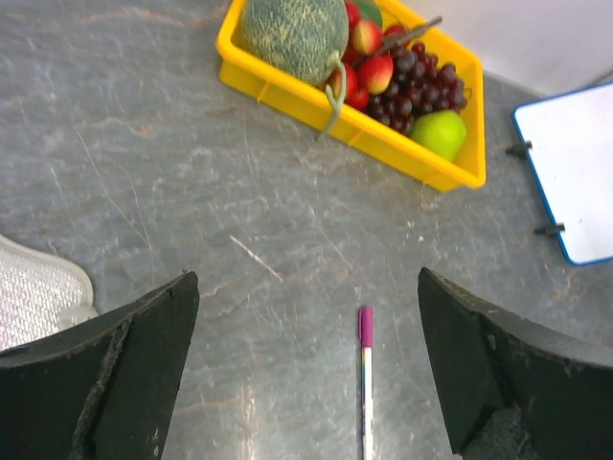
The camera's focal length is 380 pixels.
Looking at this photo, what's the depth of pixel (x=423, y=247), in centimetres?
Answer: 49.4cm
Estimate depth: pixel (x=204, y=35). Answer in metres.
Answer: 0.438m
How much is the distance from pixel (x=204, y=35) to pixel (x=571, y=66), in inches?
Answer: 28.0in
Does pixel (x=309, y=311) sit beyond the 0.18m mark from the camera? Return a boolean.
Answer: true
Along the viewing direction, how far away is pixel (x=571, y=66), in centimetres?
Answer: 73.6cm
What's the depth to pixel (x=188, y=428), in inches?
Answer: 12.0in
